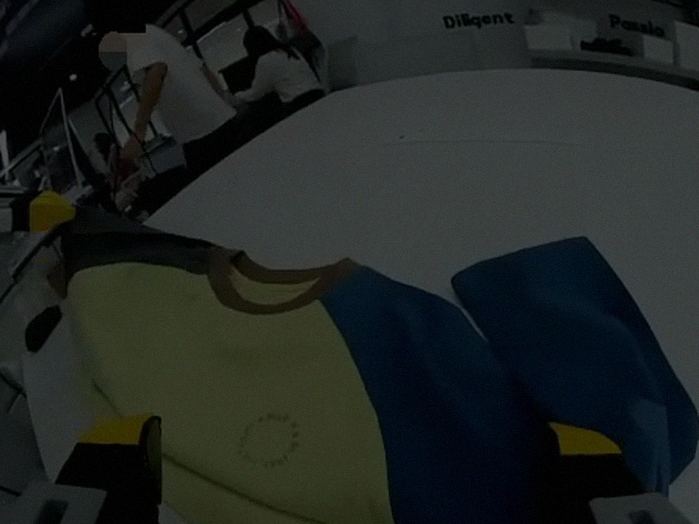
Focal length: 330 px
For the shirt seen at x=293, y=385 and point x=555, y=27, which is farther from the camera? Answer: point x=555, y=27
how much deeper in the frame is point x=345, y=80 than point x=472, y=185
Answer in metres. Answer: 1.76 m
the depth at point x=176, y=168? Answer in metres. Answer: 2.31 m
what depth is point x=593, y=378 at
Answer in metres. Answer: 0.12 m
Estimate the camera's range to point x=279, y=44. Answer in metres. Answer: 1.82 m
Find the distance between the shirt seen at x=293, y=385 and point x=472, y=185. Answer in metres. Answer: 0.24 m
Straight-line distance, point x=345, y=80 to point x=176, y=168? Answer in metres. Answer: 1.46 m
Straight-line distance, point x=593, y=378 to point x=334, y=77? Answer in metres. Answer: 2.41 m
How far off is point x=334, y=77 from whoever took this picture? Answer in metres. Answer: 2.10 m
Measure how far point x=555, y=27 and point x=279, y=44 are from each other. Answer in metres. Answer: 1.71 m
